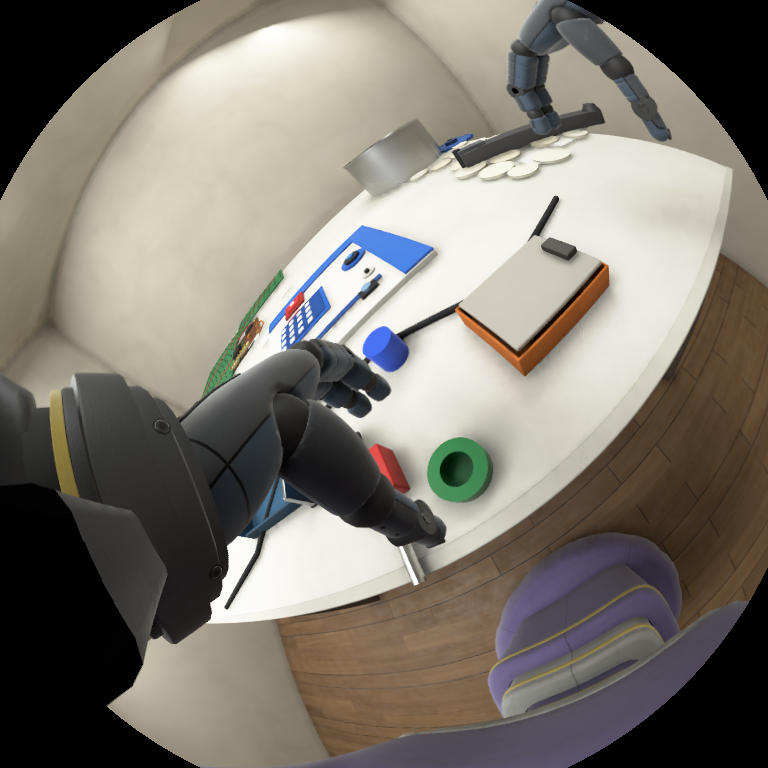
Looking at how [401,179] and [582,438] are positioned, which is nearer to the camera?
[582,438]

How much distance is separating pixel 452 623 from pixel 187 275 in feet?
7.35

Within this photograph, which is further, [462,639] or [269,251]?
[269,251]

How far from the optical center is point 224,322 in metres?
1.49

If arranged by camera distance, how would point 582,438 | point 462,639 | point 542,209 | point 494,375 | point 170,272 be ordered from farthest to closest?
point 170,272
point 462,639
point 542,209
point 494,375
point 582,438

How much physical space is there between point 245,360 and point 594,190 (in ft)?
3.56

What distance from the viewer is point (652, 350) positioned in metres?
0.13

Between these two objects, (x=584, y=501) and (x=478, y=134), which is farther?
(x=478, y=134)

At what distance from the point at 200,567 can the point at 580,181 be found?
1.812ft

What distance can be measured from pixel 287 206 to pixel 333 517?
1605 mm

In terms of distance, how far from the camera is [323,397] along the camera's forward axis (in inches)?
6.39

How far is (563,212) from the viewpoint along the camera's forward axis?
9.51 inches

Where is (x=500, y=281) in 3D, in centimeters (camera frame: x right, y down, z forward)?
(11.6, -10.2, 22.4)

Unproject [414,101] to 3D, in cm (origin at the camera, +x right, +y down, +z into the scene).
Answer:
(19.5, -180.4, 90.6)

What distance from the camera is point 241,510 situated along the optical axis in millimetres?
47

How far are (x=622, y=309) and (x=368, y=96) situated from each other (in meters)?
1.82

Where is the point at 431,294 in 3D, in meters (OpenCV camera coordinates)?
(0.066, -0.125, 0.339)

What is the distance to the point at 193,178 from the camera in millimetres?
837

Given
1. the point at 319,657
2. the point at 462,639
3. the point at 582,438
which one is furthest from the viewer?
the point at 319,657

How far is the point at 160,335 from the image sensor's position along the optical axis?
1319 millimetres

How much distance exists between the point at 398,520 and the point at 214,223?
1.74m

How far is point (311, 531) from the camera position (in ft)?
0.91

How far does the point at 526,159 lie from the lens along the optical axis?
0.35 m
